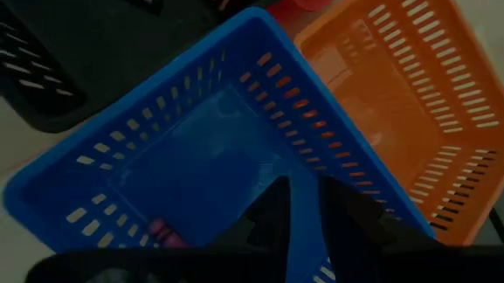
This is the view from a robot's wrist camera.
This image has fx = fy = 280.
**the move, not forward, that aims the claw at the purple crayon @ 163,233? (Unit: cm)**
7.2 cm left, 4.2 cm down

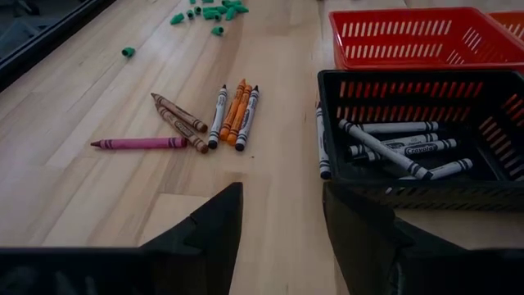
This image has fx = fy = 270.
**the move, not forward, that aims the claw at the black plastic basket @ 409,97? (Unit: cm)**
11.5 cm right, 2.0 cm up

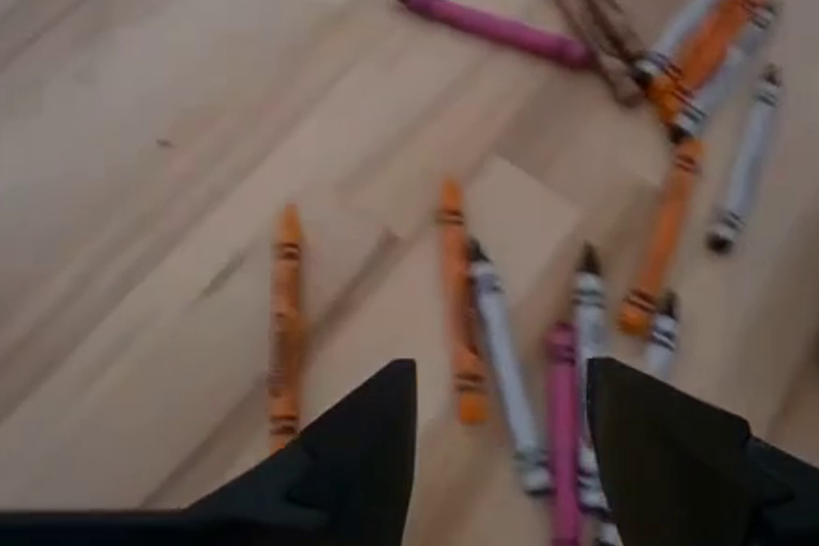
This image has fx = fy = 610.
**the move, not forward, that aims the claw at the crayons @ 565,430? (Unit: cm)**
2.6 cm right, 5.7 cm down

